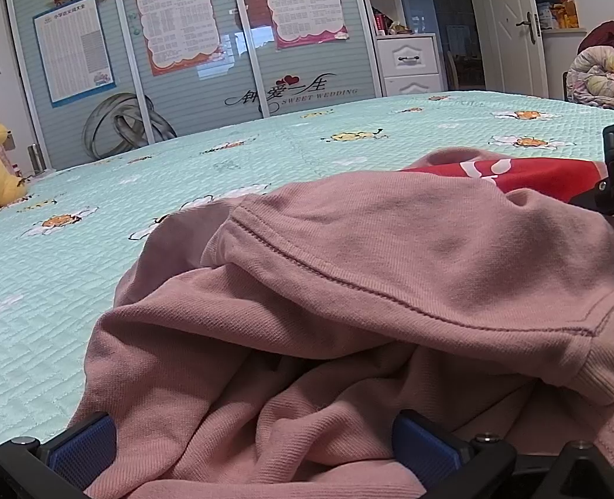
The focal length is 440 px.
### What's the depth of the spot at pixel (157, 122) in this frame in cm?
235.7 cm.

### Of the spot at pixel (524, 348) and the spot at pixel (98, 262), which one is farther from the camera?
The spot at pixel (98, 262).

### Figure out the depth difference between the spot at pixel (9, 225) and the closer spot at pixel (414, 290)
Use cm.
62.4 cm.

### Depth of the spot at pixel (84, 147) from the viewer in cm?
231.2 cm.

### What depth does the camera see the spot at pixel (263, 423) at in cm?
14.1 cm.

